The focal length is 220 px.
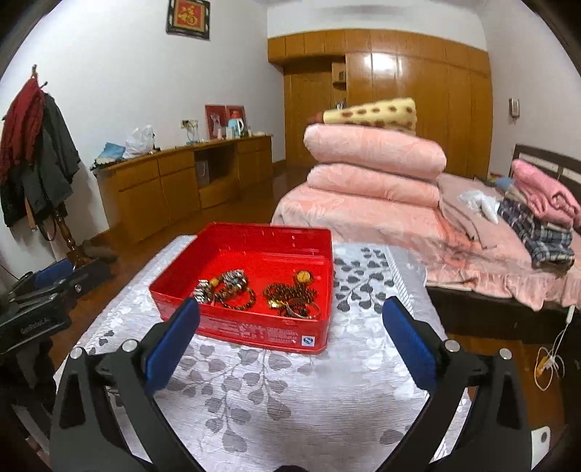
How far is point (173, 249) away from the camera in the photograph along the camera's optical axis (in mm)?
479

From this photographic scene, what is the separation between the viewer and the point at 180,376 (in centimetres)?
21.0

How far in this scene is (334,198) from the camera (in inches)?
36.94

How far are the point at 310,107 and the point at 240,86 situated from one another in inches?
53.57

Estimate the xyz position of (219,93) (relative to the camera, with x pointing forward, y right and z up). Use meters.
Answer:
(2.260, -0.903, 1.815)

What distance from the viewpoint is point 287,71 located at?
128.77 inches

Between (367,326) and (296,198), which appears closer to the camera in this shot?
(367,326)

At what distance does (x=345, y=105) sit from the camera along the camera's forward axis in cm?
296.2

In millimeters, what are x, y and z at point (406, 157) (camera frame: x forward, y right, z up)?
(790, 472, 332)

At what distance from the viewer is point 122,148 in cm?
132.2

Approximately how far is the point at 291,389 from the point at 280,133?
13.538ft

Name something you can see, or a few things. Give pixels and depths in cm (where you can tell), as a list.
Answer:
- white cable (548, 359)
- metal watch band (203, 292)
- red tin box (254, 334): 24.8 cm
- coat stand (70, 243)
- wooden sideboard (182, 182): 165.9 cm
- white leaf-patterned cloth (298, 392): 20.4 cm

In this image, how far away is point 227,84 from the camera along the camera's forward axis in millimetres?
2310

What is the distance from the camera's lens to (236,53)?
2237 mm

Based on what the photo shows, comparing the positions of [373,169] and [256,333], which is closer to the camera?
[256,333]

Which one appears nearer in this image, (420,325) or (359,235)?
(420,325)

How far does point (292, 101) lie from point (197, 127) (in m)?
2.137

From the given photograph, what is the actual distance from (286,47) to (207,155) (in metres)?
2.464
